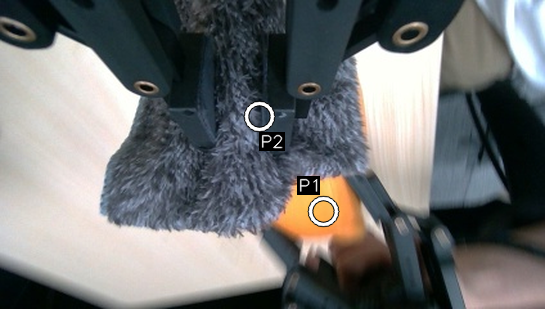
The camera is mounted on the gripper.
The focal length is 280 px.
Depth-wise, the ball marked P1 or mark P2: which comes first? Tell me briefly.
Mark P2, by the look of it.
